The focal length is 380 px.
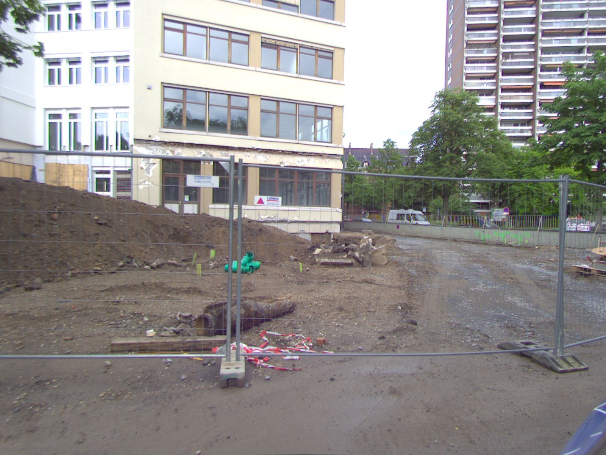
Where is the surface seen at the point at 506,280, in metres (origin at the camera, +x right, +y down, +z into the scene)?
(5.34, 1.34, 9.87)

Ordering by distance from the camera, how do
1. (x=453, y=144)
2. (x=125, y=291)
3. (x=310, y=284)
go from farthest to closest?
(x=453, y=144), (x=310, y=284), (x=125, y=291)

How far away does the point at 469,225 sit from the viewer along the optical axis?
87.1ft

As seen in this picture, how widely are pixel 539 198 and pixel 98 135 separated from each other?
49.9m

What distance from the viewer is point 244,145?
23429mm

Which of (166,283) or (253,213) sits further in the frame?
(253,213)

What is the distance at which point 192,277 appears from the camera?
8.60 meters

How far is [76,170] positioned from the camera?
27860mm

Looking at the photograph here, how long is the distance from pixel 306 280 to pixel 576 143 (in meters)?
21.9

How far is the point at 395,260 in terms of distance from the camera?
540 inches

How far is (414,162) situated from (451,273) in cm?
2884

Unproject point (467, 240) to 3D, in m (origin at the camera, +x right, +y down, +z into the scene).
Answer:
(11.72, 0.89, 26.81)

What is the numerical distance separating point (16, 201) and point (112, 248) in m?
2.40

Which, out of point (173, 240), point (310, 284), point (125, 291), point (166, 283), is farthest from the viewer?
point (173, 240)

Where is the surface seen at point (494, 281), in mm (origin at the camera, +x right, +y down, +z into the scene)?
(4991, 1341, 9787)

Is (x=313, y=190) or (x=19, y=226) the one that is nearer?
(x=19, y=226)

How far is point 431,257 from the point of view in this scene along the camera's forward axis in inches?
591

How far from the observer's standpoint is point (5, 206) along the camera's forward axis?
29.6 feet

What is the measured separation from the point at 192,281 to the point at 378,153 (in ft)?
128

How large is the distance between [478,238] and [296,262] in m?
18.1

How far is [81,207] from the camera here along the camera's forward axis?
34.6ft

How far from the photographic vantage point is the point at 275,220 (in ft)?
79.9
